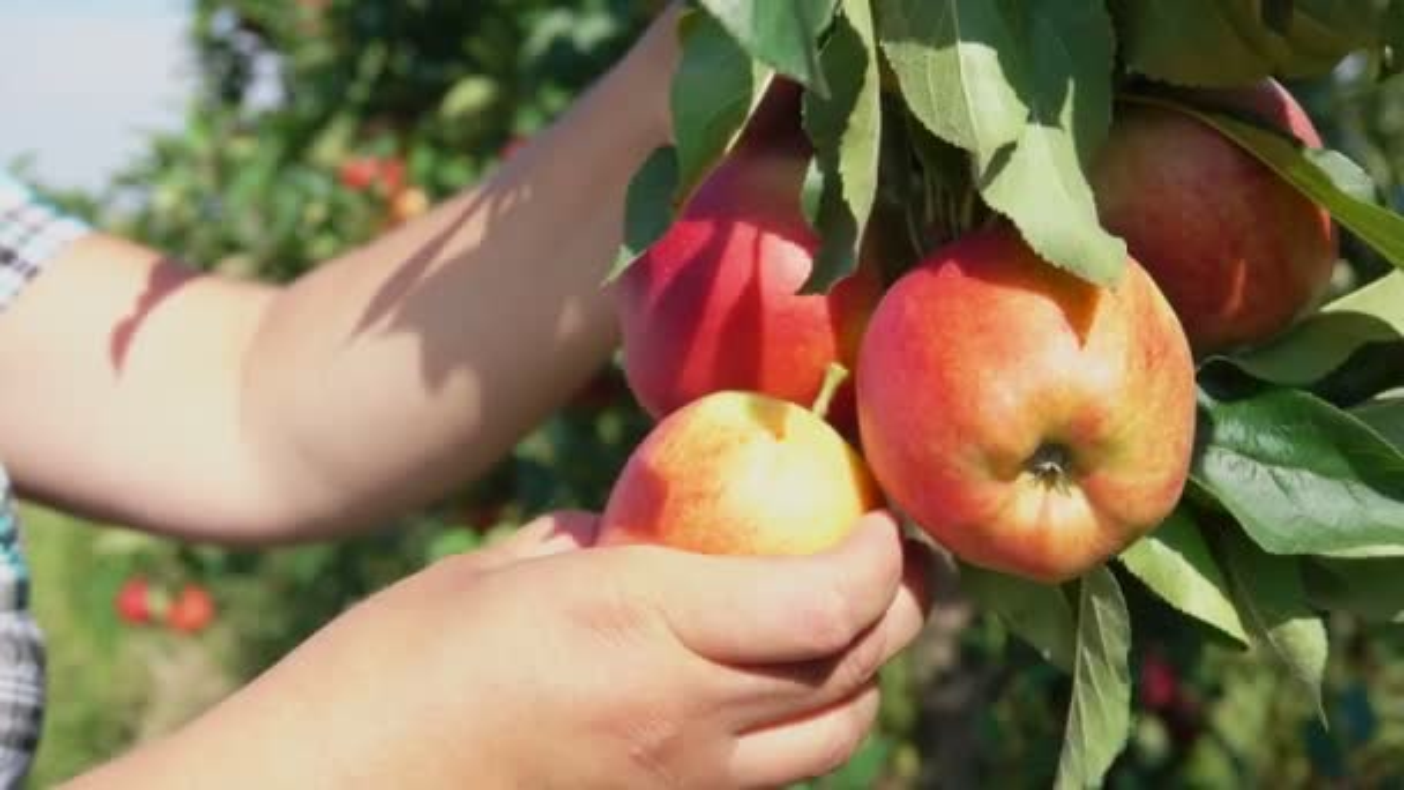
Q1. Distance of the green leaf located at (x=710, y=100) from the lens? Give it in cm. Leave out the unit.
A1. 66.2

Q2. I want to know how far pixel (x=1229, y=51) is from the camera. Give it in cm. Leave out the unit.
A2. 68.0

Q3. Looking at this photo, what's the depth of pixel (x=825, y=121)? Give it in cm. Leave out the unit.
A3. 66.5

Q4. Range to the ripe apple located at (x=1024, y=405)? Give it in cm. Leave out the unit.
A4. 67.1

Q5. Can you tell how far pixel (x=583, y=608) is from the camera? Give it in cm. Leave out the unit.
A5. 69.3

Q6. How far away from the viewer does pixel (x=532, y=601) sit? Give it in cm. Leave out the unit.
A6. 70.1

